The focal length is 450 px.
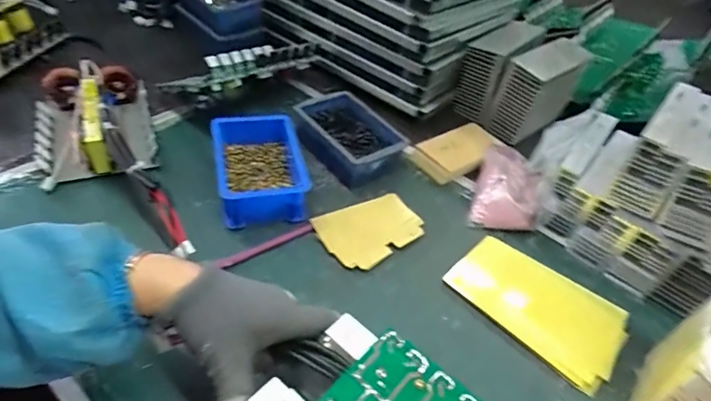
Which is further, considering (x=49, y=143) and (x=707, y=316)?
(x=49, y=143)

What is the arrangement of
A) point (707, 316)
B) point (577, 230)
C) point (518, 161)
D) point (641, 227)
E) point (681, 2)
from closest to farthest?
point (707, 316), point (641, 227), point (577, 230), point (518, 161), point (681, 2)

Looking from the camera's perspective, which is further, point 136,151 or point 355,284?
point 136,151

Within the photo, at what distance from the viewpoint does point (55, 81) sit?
0.620m

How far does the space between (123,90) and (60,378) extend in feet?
1.500

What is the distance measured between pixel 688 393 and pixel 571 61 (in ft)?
1.609

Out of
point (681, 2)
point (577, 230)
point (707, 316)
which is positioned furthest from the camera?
point (681, 2)

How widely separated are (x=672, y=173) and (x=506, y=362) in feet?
0.830

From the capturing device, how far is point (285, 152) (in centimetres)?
60.5

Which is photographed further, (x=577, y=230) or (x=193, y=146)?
(x=193, y=146)

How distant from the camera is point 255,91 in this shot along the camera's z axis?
75.8 cm

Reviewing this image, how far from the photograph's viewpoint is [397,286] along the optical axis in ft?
1.607

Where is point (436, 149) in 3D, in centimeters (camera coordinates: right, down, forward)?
(11.7, -7.3, 65.1)

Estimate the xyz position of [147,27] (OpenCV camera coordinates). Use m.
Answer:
(-0.410, -0.341, 0.896)

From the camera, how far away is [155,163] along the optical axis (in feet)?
1.866

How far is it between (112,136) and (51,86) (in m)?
0.173

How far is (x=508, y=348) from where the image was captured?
0.457m

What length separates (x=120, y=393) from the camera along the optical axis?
14.76 inches

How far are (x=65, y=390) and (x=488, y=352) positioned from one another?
0.374 m

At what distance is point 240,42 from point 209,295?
592 millimetres

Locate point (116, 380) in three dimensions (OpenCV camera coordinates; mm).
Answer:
(-202, 152, 383)

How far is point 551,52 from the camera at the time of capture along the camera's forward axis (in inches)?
26.70

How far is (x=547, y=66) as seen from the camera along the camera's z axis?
653 millimetres
